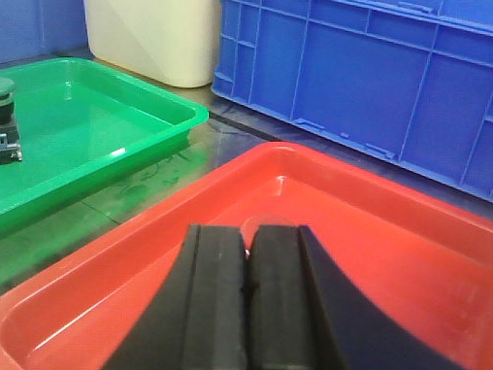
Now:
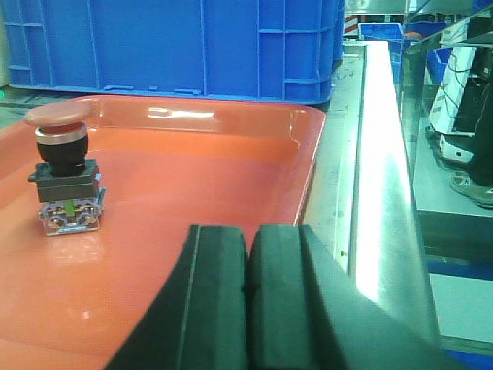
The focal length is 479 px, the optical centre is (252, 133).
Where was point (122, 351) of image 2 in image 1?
on the gripper
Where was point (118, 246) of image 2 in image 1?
out of view
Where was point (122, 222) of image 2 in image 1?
hidden
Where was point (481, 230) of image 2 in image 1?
out of view
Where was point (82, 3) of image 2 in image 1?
[299, 36]
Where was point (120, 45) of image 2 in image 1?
[324, 85]
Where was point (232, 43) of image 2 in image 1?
[447, 119]
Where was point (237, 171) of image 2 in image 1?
[426, 303]
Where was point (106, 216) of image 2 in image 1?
hidden
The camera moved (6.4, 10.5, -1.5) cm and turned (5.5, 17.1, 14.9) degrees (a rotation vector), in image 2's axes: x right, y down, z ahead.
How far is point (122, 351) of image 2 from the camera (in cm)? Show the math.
In image 1: it moves with the camera, so can't triangulate
Depth by eye ≈ 7.0 cm
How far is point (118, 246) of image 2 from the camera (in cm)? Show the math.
In image 1: out of view, so can't triangulate
Depth by eye ≈ 28.2 cm
